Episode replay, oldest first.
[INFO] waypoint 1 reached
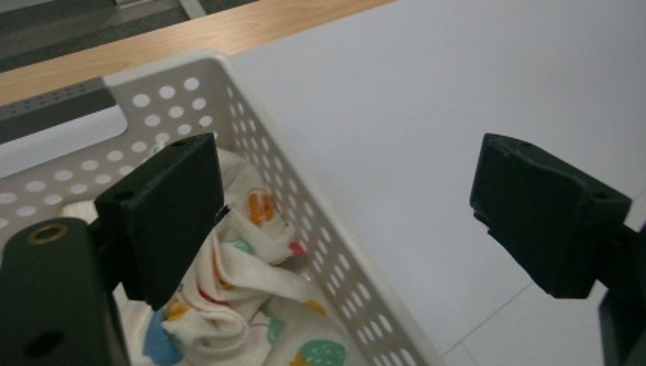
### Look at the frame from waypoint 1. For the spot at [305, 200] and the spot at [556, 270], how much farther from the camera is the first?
Approximately 8.2 centimeters

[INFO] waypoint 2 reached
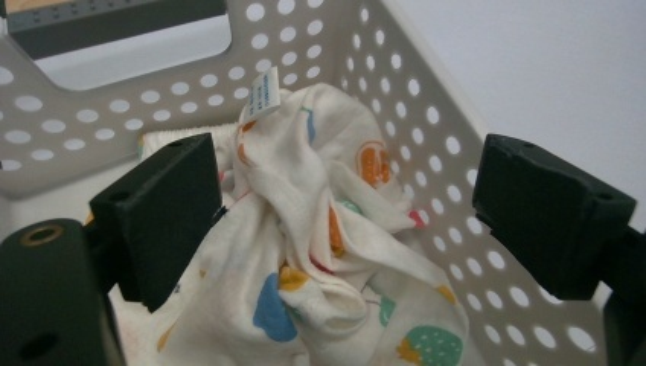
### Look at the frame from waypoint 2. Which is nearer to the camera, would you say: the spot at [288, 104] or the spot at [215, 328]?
The spot at [215, 328]

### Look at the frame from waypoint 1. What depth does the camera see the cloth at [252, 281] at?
Approximately 16.3 centimeters

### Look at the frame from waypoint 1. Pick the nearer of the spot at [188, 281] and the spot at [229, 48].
The spot at [188, 281]

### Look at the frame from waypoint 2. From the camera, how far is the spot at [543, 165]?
Approximately 7.6 centimeters

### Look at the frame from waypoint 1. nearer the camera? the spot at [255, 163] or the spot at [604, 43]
The spot at [255, 163]

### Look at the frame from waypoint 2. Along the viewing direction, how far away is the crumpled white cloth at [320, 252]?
Approximately 14.0 centimeters

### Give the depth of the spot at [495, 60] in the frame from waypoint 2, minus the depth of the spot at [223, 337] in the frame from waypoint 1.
8.7 centimeters

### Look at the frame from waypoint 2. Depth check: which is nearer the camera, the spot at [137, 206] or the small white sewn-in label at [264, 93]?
The spot at [137, 206]

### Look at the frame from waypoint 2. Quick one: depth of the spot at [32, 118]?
Approximately 14.3 centimeters

